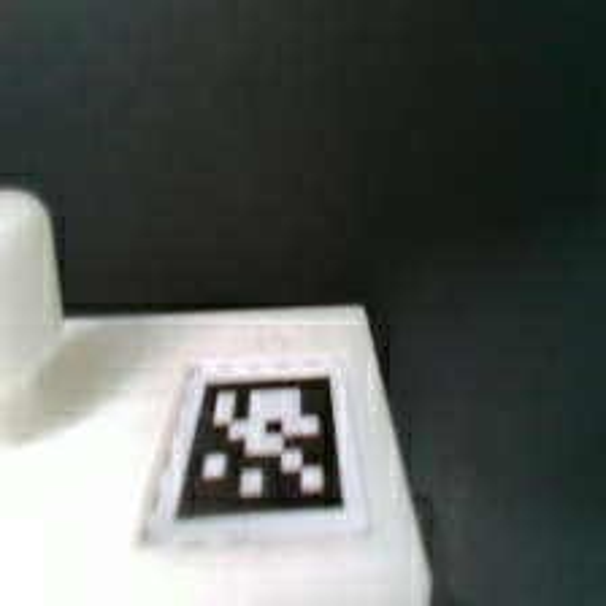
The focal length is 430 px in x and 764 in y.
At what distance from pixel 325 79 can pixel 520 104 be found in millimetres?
43

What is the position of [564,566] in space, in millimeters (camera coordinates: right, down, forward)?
(68, 40, 113)

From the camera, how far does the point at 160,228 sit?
0.316 feet

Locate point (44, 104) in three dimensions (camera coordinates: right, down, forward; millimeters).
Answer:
(-56, -23, 91)

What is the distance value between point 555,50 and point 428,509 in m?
0.067

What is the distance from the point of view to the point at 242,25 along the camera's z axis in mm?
90

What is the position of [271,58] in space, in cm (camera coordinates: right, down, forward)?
(-0.8, -2.9, 9.2)

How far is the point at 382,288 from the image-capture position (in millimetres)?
100

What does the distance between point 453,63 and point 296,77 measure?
0.112 feet

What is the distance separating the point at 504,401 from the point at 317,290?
4.9 cm

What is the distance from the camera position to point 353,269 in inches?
3.91

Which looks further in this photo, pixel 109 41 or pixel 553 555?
pixel 553 555

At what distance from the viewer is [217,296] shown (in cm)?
9.9

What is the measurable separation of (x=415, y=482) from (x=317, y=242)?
0.140ft

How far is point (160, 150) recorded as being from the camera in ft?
0.307

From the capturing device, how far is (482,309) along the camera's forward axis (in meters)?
0.102

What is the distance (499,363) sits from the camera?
104 millimetres

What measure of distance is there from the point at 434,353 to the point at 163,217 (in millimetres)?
66

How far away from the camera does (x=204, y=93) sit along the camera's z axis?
0.092m
